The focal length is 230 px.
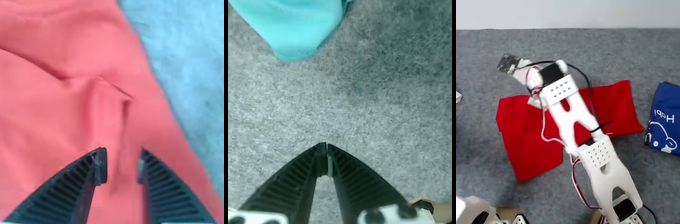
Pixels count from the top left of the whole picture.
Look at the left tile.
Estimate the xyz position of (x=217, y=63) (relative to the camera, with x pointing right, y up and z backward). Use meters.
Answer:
(0.086, 0.040, -0.191)

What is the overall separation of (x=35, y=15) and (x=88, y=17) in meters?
0.037

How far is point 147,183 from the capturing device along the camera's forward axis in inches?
3.94

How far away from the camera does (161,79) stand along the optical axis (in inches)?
7.40

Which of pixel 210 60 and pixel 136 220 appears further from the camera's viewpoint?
pixel 136 220

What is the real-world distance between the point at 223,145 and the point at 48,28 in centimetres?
17.4

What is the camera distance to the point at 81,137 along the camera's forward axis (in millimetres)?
190

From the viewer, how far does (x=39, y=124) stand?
0.604 ft

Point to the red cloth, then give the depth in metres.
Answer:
[29, 95], 0.179 metres

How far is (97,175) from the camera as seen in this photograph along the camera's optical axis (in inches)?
4.66

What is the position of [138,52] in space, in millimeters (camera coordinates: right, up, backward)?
(21, 46, -181)

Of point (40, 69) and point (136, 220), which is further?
point (136, 220)

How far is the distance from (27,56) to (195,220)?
151mm

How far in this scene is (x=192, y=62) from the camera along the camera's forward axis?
0.617 feet

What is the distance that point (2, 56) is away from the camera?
172mm

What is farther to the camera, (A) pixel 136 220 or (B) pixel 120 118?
(A) pixel 136 220

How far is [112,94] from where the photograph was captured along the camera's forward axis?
0.186m

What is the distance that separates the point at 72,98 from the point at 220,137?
0.133 metres
